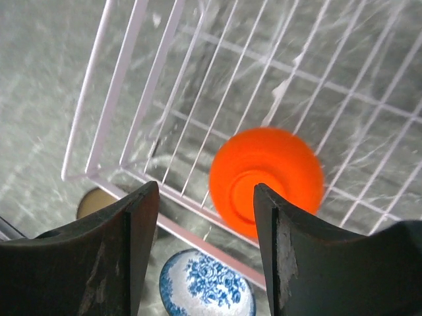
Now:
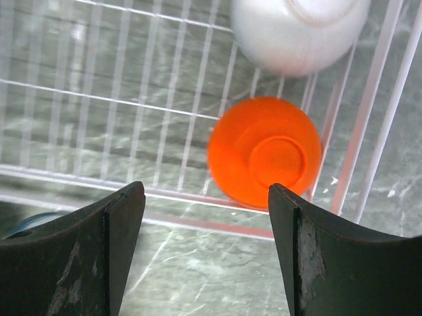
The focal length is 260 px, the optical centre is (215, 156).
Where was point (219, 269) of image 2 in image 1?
out of view
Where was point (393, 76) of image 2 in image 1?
out of view
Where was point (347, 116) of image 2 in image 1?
out of view
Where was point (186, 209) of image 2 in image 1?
hidden
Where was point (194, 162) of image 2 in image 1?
hidden
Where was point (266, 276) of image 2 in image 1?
out of view
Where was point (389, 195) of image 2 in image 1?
out of view
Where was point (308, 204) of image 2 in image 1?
on the gripper
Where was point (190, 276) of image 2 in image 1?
out of view
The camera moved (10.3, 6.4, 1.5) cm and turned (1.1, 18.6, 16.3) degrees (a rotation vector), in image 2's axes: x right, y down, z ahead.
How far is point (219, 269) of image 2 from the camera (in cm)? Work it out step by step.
Same point in image 1: out of view, so can't triangulate
Depth: about 33.5 cm
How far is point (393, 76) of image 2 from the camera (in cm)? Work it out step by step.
Same point in image 1: out of view, so can't triangulate
Depth: about 30.1 cm
